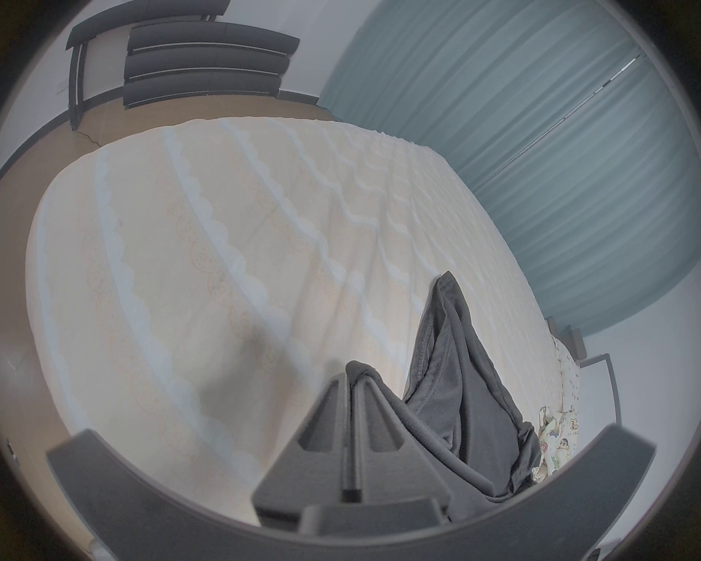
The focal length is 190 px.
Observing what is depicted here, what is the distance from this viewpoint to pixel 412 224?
295 mm

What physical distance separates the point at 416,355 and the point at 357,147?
36.9 centimetres

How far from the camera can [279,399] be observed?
105 millimetres

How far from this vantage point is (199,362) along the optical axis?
8.9cm

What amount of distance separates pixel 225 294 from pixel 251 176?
12.8 cm

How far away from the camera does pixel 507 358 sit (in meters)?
0.312

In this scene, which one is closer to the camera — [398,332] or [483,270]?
[398,332]

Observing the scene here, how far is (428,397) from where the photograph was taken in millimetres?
157

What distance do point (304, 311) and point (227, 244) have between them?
0.079m

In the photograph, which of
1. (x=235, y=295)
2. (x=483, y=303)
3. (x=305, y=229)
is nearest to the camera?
(x=235, y=295)

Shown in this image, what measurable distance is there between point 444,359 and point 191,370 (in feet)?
0.737

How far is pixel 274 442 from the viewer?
0.295 ft

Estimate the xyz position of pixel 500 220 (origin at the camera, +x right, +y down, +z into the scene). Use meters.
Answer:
(1.131, -0.446, 1.153)

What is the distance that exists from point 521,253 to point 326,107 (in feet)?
7.262

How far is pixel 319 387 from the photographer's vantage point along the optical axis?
11.9 cm

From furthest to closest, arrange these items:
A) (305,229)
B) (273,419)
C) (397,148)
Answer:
(397,148) → (305,229) → (273,419)

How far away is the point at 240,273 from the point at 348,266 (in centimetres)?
9.5

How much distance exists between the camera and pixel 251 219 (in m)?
0.149

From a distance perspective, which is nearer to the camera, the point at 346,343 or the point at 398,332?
the point at 346,343

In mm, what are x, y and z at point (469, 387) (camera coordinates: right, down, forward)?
(149, 132, 192)

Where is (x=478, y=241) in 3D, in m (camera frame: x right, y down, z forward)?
(0.395, -0.118, 0.504)

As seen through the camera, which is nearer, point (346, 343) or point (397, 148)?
point (346, 343)

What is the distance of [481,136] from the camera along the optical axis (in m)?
0.943
